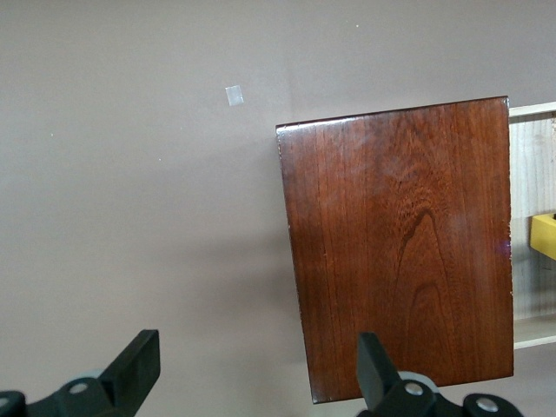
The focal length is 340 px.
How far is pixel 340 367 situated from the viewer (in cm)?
40.9

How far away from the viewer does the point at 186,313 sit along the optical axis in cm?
61.5

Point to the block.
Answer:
[544, 236]

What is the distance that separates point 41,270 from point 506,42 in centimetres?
89.3

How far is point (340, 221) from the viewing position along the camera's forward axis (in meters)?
0.380

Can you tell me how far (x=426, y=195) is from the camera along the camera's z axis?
378mm

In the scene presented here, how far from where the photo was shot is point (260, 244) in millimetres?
597

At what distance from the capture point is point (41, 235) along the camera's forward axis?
58.8 centimetres

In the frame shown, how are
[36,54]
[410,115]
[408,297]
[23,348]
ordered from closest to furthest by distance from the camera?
[410,115] < [408,297] < [36,54] < [23,348]

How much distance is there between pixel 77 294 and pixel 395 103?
2.144 ft

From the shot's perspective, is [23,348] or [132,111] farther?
[23,348]

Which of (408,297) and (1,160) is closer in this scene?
(408,297)

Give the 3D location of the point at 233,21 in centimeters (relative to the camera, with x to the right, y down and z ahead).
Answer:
(-7.6, -30.8, 53.9)

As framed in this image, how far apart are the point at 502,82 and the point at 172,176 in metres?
0.582

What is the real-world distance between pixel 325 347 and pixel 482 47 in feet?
1.772

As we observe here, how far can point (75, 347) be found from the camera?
62.1 centimetres

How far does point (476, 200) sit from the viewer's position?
1.246 ft

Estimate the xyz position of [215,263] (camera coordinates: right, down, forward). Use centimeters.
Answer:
(-11.6, 9.2, 60.1)
